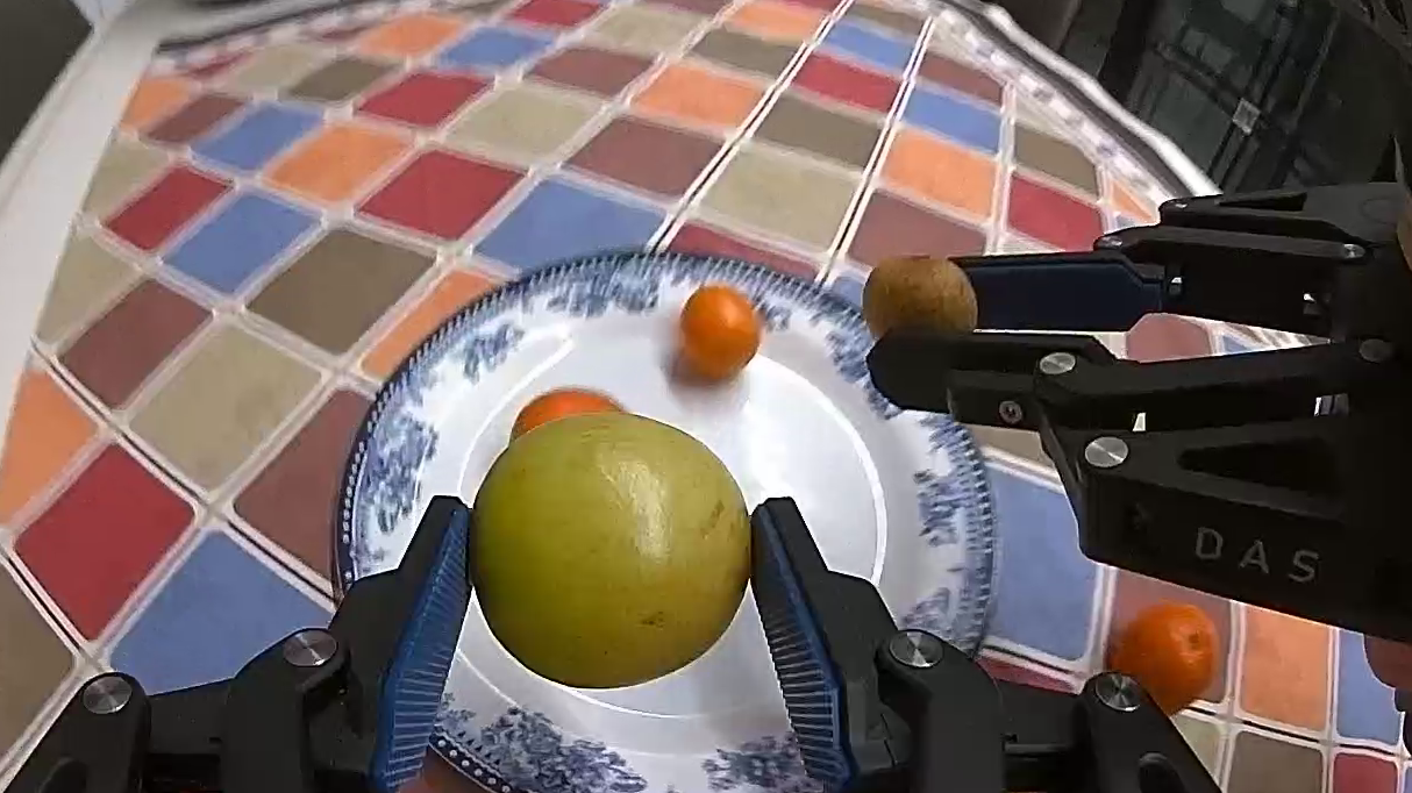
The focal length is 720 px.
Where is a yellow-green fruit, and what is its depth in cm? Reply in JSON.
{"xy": [608, 530], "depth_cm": 9.8}
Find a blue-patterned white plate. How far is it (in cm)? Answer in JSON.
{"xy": [692, 751], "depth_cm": 17.0}
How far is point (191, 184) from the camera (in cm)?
36.0
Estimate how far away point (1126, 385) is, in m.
0.091
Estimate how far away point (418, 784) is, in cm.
16.8
